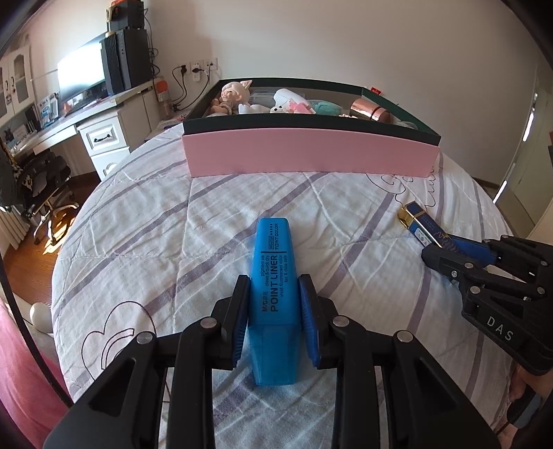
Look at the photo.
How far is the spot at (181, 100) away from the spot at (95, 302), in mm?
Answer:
roughly 1407 mm
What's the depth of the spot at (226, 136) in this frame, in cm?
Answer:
Its depth is about 17.2 cm.
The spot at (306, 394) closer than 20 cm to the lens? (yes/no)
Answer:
yes
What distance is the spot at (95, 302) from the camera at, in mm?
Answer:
About 97 mm from the camera.
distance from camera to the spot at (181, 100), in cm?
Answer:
Estimated at 110.8 cm.
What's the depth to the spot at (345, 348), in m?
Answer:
0.063 m or so.
